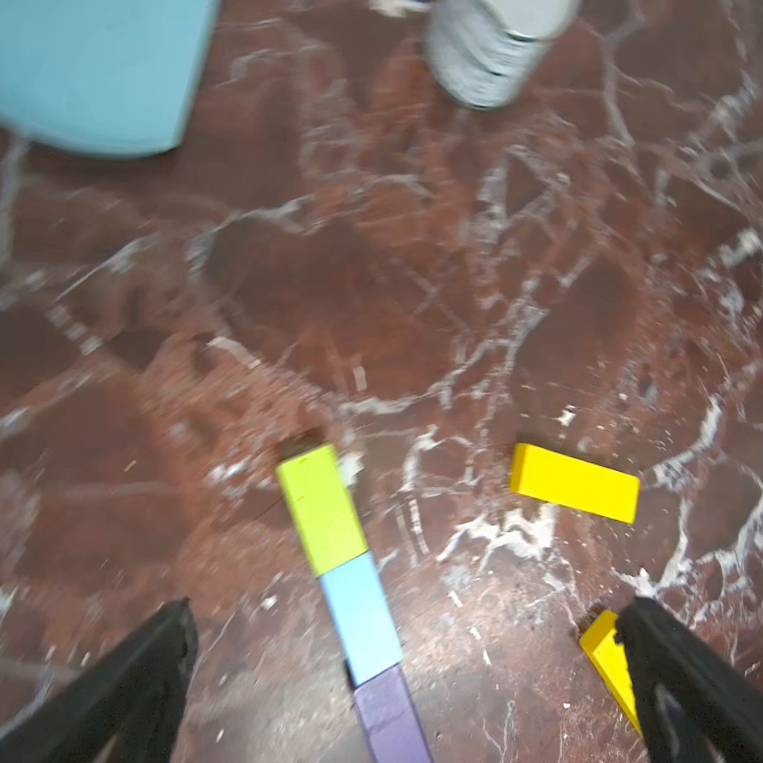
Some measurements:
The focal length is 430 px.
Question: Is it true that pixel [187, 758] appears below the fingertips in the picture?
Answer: yes

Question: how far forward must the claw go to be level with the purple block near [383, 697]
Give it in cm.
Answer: 7.3 cm

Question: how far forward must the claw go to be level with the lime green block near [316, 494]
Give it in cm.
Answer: 12.0 cm

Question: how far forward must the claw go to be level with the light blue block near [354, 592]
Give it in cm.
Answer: 9.8 cm

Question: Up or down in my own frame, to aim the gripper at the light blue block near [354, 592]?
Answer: down

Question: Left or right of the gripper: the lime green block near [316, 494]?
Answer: left

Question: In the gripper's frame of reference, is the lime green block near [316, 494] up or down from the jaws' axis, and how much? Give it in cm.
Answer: down: 7.0 cm

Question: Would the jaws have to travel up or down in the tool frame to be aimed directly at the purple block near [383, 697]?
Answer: down

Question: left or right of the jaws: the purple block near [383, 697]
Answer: left

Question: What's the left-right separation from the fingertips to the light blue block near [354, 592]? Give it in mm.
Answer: left: 30 mm

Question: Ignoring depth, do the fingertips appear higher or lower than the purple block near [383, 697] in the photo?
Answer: higher

